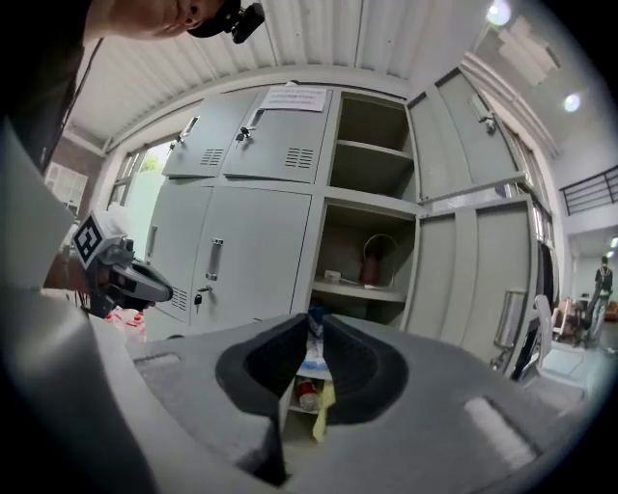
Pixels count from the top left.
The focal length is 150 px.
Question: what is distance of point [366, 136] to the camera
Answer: 57.0 cm

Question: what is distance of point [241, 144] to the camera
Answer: 36.4 cm

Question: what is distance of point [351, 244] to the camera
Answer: 74.6 cm

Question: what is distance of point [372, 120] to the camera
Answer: 47.6 cm

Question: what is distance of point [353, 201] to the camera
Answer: 33.8 cm

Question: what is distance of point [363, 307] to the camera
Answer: 69.5 cm

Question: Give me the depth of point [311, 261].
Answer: 32.8 cm

